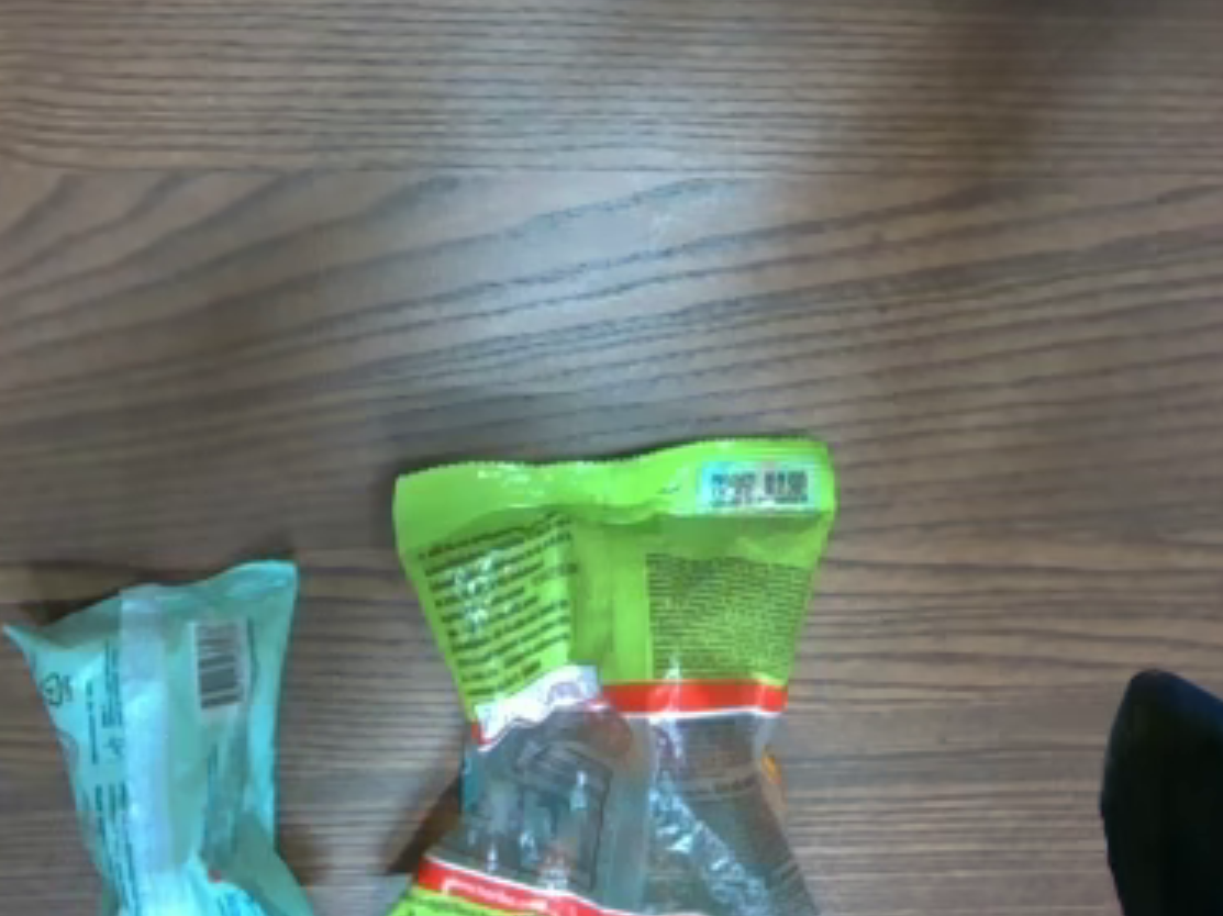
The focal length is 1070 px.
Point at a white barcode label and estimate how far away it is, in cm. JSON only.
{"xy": [219, 634], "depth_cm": 31.9}
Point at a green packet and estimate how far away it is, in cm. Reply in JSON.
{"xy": [153, 663], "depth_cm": 30.9}
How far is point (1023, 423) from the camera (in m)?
0.361
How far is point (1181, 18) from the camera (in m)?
0.359
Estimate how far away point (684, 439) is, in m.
0.351
